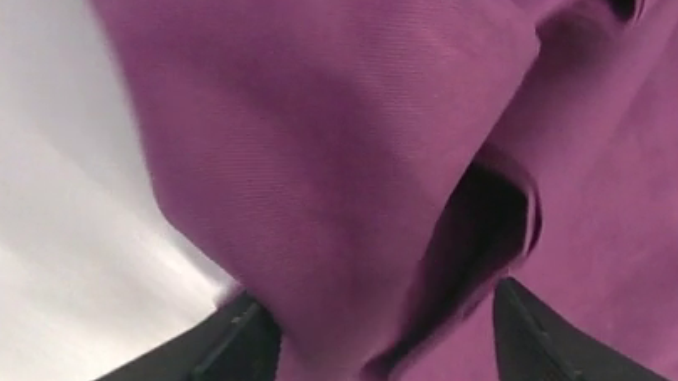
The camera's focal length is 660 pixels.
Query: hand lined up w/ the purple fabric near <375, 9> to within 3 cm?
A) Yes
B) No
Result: B
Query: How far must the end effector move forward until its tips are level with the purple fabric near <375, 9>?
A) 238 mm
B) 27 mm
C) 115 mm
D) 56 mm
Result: B
